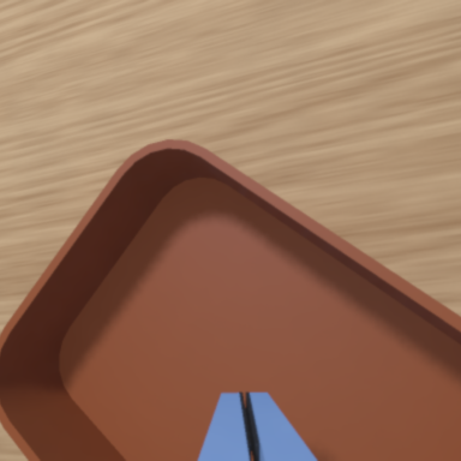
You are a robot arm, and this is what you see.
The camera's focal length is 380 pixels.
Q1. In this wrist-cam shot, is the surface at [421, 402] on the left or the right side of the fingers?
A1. Right.

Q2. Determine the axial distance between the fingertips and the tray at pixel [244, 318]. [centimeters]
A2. 6.7 centimeters.

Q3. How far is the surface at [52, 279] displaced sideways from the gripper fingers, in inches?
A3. Left: 3.7 inches.

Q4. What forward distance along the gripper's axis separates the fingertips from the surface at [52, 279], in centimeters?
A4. 5.9 centimeters.

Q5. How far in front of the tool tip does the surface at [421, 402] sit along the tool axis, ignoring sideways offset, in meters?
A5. 0.035 meters.

